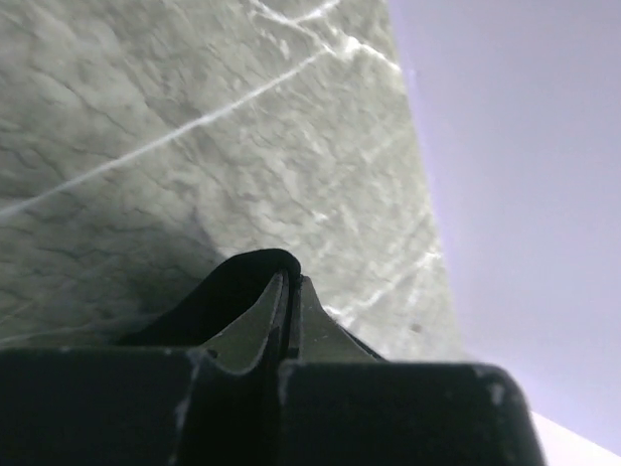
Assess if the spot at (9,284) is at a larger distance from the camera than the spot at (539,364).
no
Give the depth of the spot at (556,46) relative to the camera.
approx. 0.218 metres
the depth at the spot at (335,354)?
approx. 0.076 metres
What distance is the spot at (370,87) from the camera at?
approx. 0.259 metres
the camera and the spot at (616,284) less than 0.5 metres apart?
yes
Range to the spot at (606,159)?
approx. 0.258 metres
